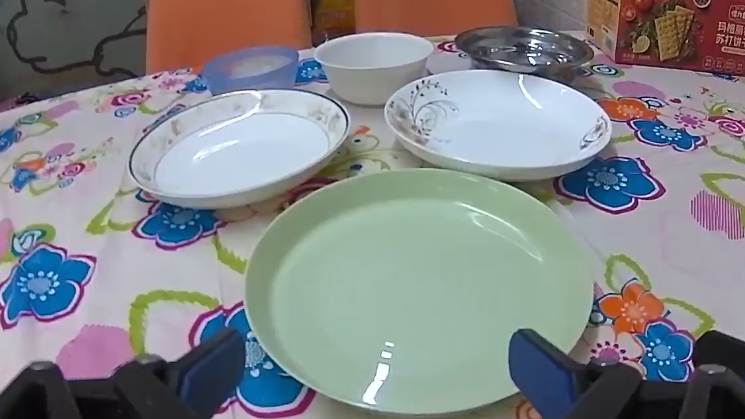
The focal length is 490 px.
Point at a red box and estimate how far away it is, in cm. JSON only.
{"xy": [671, 6], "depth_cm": 51.0}
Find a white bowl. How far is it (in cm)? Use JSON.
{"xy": [505, 126], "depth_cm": 41.8}
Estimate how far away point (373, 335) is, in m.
0.242
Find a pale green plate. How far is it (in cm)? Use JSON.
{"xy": [392, 288], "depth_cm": 26.8}
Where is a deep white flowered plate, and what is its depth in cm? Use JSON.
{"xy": [245, 147], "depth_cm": 40.2}
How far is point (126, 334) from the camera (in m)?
0.240
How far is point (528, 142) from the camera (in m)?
0.394
